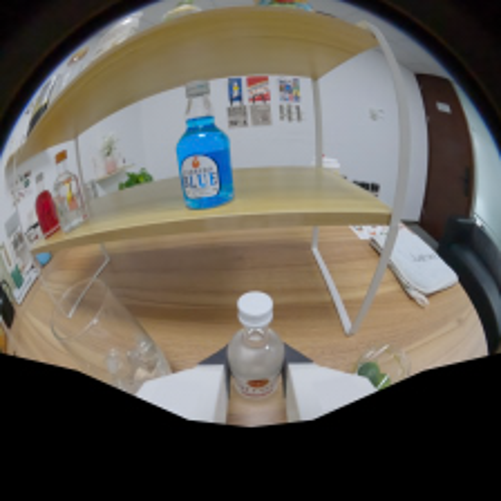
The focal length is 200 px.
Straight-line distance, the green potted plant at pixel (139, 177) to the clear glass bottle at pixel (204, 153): 1.382 metres.
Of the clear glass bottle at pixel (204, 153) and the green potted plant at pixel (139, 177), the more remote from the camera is the green potted plant.
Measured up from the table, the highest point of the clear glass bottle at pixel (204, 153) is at 0.248 metres.
